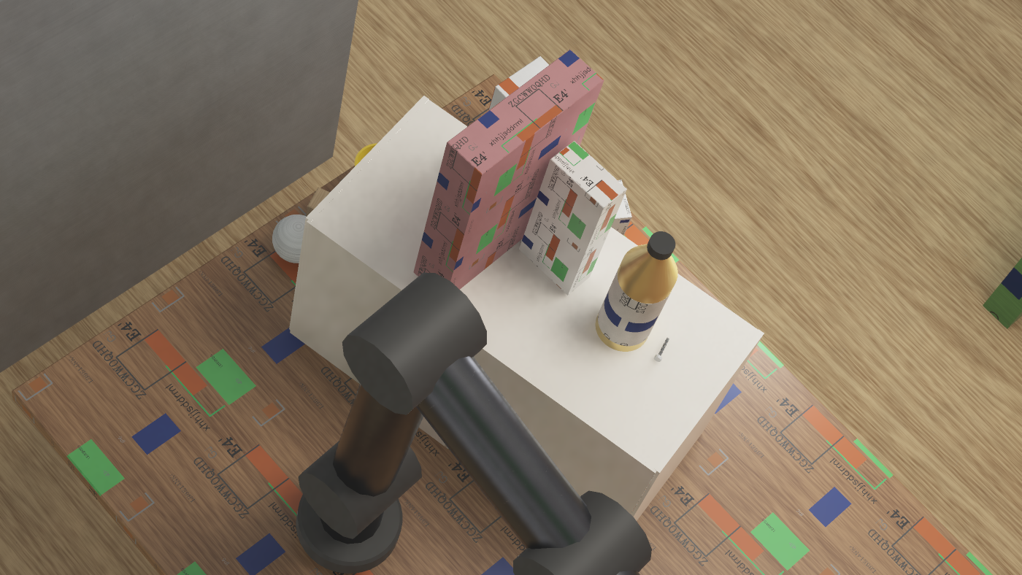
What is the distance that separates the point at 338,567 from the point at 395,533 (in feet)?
0.275

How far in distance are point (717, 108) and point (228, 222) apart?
0.979m

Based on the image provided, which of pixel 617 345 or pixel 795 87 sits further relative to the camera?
pixel 795 87

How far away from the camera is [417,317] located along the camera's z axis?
1891 millimetres

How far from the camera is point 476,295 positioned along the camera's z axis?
89.31 inches

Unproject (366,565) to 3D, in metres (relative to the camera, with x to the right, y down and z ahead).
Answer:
(-0.182, 0.351, 2.363)

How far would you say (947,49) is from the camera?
3786 millimetres

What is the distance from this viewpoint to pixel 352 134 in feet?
11.289

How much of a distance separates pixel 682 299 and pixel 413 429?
0.430 metres

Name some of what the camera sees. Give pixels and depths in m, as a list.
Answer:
- box [571, 217]: 2.175 m

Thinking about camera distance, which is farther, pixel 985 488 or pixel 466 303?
pixel 985 488

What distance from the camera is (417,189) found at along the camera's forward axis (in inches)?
91.62

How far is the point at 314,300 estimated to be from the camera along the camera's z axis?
2417 mm

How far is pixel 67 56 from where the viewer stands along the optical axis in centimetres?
251.7

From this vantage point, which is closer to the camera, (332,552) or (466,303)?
(466,303)

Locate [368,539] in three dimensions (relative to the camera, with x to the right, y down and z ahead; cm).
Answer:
(-18.0, 31.9, 236.7)

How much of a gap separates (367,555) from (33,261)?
85.4 centimetres

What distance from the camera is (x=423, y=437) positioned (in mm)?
2487
